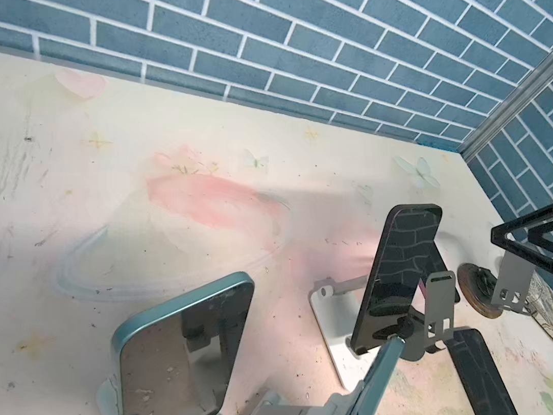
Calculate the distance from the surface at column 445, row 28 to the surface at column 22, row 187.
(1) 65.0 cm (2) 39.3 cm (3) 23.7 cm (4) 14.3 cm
1
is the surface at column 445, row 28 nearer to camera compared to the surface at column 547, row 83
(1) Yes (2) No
1
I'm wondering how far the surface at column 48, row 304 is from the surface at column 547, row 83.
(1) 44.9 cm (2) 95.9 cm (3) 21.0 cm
2
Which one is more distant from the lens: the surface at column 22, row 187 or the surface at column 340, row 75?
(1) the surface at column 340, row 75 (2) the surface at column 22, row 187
1
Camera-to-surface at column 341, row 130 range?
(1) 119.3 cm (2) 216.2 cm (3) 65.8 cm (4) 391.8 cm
3
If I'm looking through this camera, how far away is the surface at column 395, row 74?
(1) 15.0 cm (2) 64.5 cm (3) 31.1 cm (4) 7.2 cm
2
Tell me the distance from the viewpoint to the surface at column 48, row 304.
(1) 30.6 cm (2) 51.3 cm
1
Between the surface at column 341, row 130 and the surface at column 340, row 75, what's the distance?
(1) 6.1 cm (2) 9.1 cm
2
